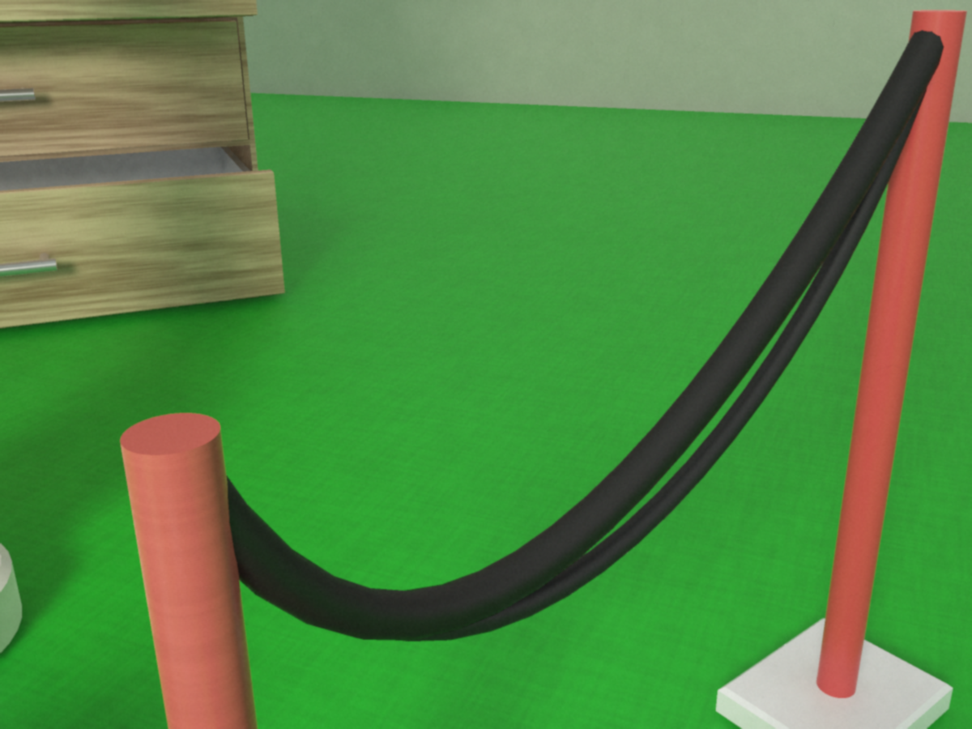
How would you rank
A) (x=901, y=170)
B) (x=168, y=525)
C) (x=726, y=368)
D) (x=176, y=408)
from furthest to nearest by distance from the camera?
1. (x=176, y=408)
2. (x=901, y=170)
3. (x=726, y=368)
4. (x=168, y=525)

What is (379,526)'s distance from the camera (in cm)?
56.3

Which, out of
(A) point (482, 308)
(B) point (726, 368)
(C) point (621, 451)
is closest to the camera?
(B) point (726, 368)

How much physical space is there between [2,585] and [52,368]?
0.376 metres

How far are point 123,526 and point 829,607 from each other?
0.390 meters

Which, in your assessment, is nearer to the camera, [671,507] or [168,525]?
[168,525]

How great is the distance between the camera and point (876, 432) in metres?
0.359

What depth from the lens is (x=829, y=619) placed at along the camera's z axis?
397mm

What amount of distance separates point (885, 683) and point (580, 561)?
0.214m

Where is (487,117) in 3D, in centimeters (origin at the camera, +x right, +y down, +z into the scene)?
(0.3, -55.3, 217.5)

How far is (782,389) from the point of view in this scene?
0.742 meters

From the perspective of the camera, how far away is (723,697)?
41.1cm

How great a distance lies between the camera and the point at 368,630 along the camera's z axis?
22.1 cm

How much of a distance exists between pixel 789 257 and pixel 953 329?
65.0cm

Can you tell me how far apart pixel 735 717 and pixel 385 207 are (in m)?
1.029

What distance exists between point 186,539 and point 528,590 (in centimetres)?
10.2

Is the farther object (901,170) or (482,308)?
(482,308)

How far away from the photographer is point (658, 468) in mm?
275

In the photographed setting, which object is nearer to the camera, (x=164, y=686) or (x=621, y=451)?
(x=164, y=686)

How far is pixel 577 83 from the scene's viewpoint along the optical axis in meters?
2.330

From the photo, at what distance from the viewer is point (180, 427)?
0.185 meters

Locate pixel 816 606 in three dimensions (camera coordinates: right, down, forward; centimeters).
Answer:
(16.6, 12.2, 48.7)

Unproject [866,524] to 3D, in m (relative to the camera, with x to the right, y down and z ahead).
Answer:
(0.146, 0.062, 0.373)
